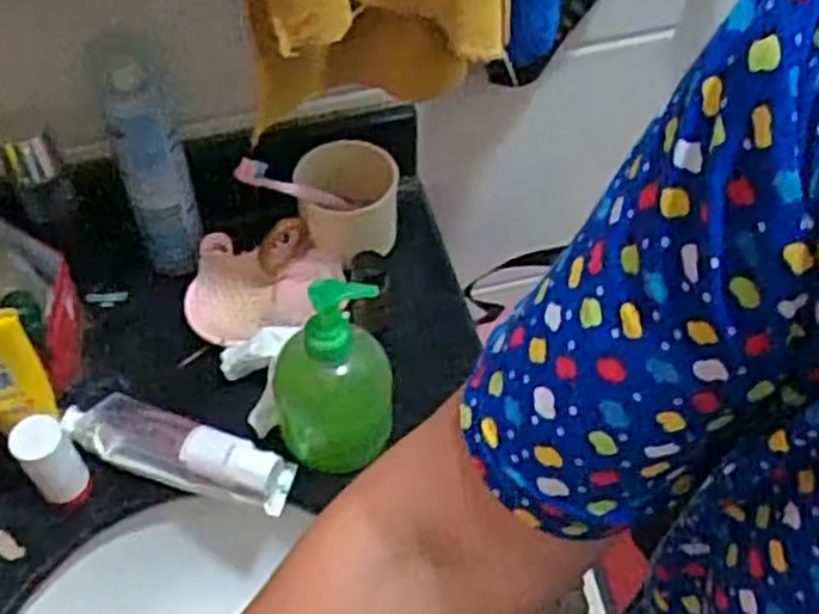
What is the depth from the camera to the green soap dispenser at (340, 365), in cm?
60.8
